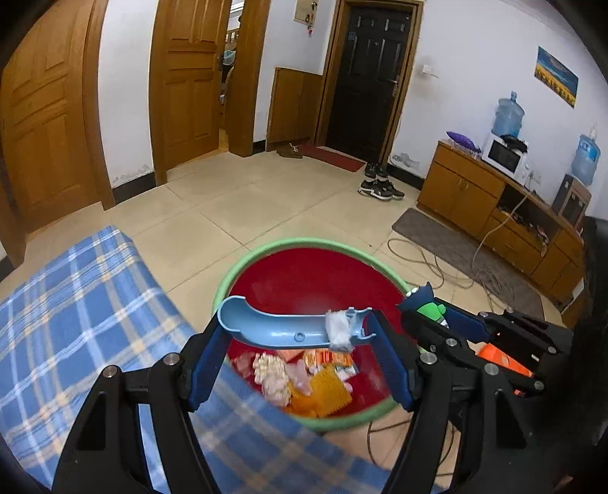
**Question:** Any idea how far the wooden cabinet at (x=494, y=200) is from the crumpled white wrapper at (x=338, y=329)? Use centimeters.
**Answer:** 172.7 cm

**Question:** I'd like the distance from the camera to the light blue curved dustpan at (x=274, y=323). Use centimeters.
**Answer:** 11.3 cm

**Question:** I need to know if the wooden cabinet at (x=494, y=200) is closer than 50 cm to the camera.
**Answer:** Nope

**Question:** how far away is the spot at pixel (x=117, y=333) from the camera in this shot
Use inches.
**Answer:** 6.4 in

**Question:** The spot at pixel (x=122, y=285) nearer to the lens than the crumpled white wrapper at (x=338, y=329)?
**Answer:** Nope

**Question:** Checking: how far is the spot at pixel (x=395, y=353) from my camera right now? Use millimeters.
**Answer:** 79 mm

